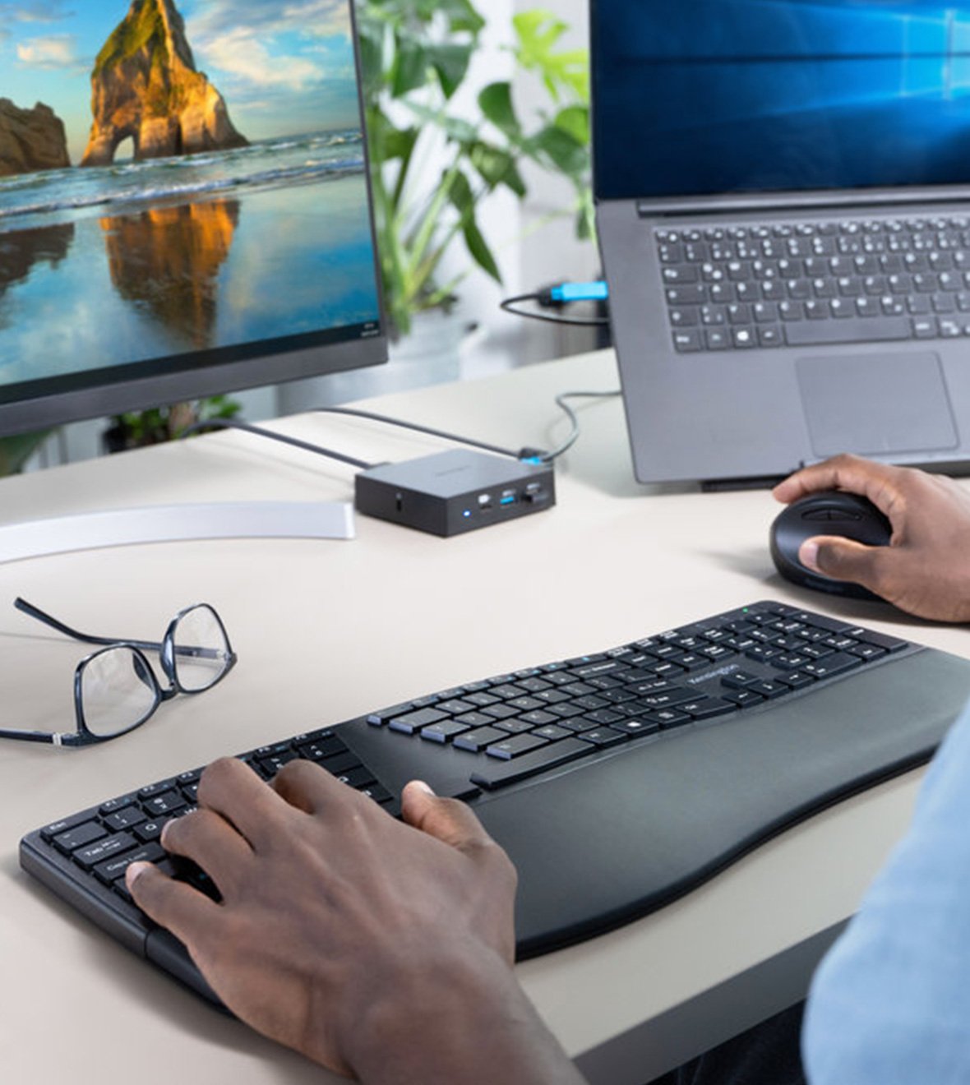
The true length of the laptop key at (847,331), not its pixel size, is 0.08 metres.
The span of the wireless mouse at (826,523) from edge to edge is 0.07 metres.
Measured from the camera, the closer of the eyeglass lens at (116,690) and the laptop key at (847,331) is the eyeglass lens.
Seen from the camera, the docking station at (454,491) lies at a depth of 1.40 metres.
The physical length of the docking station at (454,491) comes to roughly 0.12 metres.
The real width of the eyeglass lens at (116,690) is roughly 0.05 metres.
